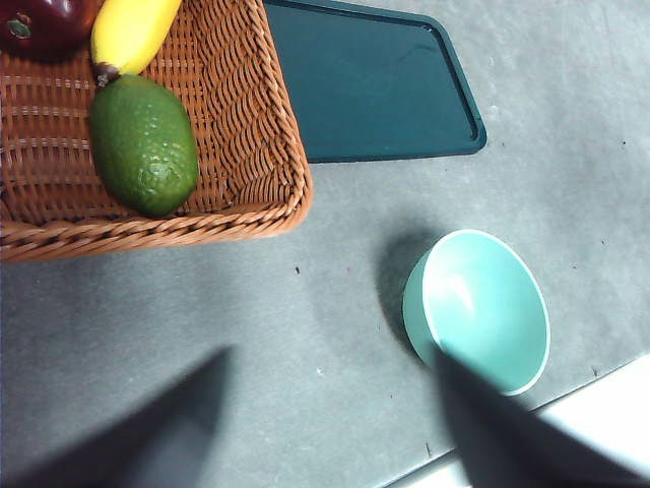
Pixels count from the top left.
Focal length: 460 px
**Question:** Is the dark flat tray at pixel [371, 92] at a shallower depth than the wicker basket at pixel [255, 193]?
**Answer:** Nope

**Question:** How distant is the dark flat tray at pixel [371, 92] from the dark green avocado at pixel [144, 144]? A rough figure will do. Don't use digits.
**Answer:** Twenty-five centimetres

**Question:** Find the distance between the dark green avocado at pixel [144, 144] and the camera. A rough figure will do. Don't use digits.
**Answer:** Twenty-four centimetres

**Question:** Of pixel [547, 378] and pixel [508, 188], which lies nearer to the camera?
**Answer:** Pixel [547, 378]

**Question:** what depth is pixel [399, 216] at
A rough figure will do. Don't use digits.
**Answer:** Forty centimetres

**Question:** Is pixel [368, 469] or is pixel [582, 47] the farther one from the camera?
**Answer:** Pixel [582, 47]

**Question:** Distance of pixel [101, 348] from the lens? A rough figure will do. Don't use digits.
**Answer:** Twenty-six centimetres

